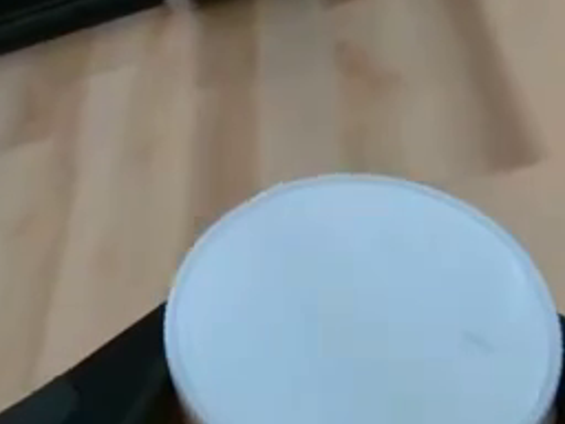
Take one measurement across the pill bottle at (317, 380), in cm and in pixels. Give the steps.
True span ≈ 4.1 cm
Endpoints: (173, 380), (559, 380)
Apparent span = 559 - 173 = 386 px
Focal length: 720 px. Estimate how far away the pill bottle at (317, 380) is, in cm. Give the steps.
Depth = focal length * true span / apparent span = 720 * 4.1 / 386 = 7.6 cm
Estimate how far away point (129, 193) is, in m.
0.386
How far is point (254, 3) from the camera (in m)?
0.463
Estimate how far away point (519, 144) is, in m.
0.325
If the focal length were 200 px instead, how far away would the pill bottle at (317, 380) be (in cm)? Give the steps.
Depth = focal length * true span / apparent span = 200 * 4.1 / 386 = 2.1 cm
